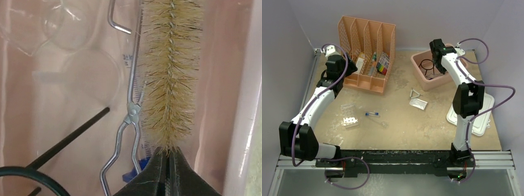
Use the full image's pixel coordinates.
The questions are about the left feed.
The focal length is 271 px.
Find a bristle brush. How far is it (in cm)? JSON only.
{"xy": [170, 52], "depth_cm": 13.1}
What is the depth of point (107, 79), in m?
0.271
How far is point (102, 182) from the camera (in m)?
0.283
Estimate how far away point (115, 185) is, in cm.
28.5
